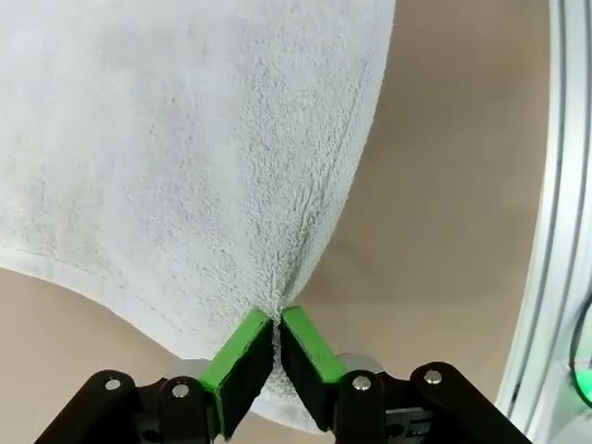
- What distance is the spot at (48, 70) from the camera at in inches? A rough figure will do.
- about 11 inches
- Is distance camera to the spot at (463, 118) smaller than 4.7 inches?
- nope
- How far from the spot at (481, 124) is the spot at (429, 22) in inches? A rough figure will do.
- about 3 inches
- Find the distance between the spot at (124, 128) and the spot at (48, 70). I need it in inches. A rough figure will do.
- about 3 inches
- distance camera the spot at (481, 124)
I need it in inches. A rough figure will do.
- about 10 inches
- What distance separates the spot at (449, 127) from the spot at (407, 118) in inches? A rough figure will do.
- about 1 inch
